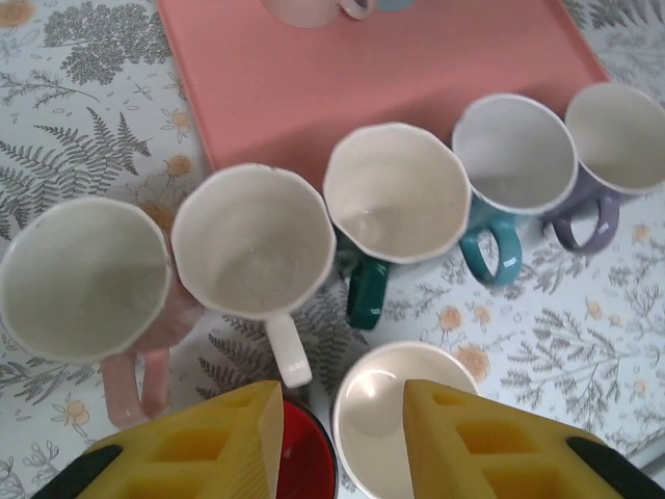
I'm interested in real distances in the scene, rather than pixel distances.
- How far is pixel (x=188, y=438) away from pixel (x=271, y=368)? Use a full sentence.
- Between pixel (x=188, y=438) and pixel (x=271, y=368), the distance is 236 mm.
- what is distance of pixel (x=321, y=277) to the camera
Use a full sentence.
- The range from the camera to pixel (x=321, y=277) is 208 mm.
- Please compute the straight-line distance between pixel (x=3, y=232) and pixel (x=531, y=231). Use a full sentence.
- The vector from pixel (x=3, y=232) to pixel (x=531, y=231) has a length of 426 mm.
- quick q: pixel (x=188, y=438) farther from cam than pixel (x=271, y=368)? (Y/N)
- N.
